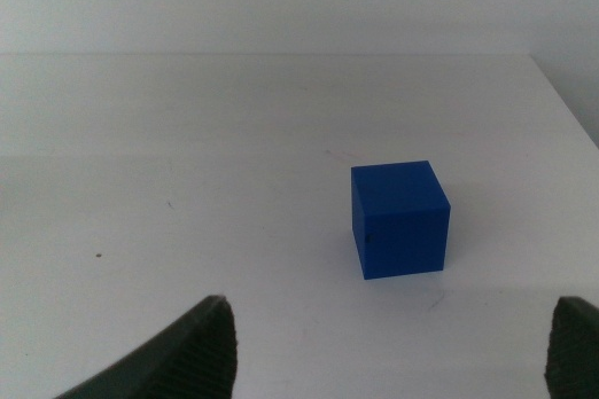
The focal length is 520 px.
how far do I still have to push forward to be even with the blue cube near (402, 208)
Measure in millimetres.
168 millimetres from the fingertips.

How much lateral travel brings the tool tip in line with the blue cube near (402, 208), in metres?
Close to 0.014 metres to the right.

